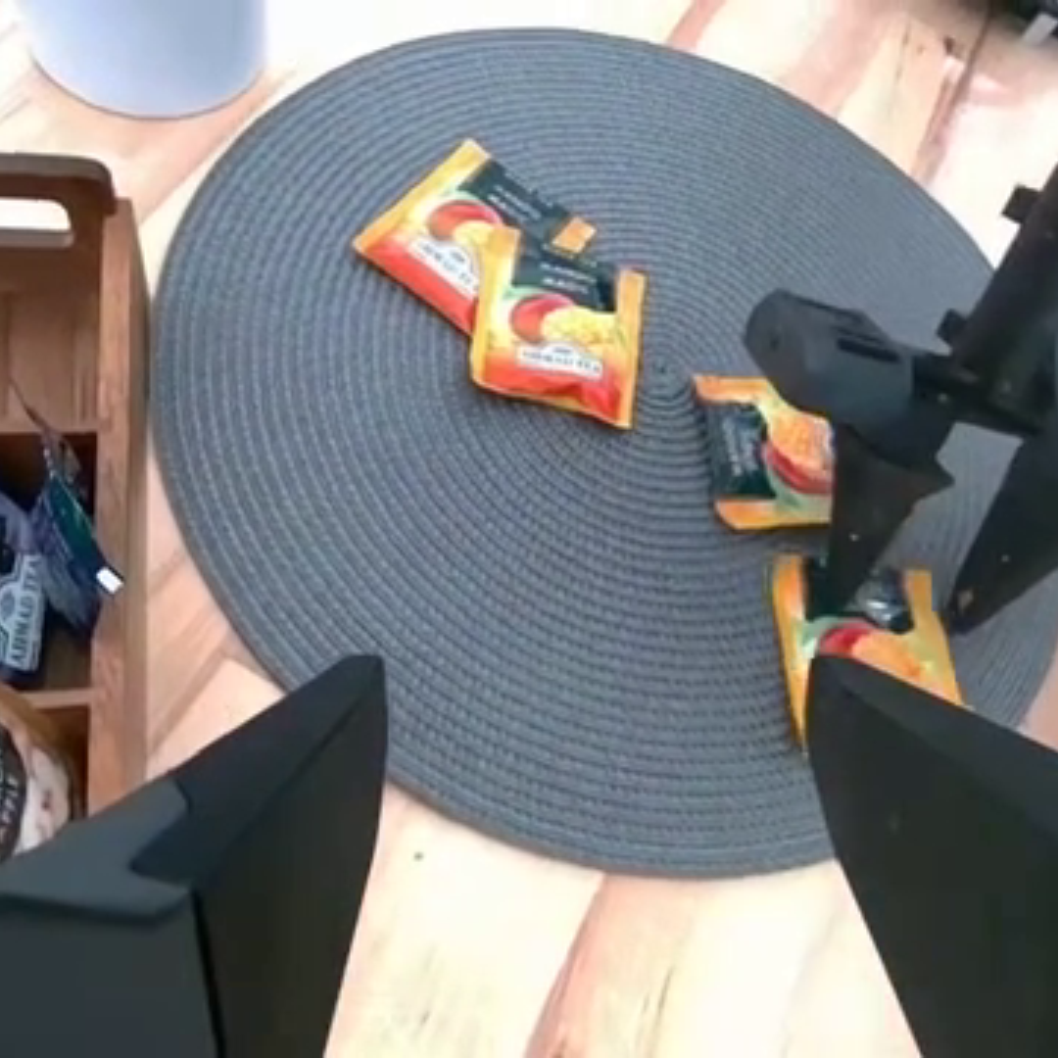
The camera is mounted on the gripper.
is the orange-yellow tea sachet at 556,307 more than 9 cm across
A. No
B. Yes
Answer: A
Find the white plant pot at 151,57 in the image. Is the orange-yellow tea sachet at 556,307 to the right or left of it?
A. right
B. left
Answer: A
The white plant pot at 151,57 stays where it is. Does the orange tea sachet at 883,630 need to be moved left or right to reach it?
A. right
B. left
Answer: B
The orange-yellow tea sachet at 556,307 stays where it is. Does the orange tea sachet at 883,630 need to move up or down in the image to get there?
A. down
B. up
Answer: B
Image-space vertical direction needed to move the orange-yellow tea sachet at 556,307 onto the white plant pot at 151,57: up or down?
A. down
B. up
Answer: B
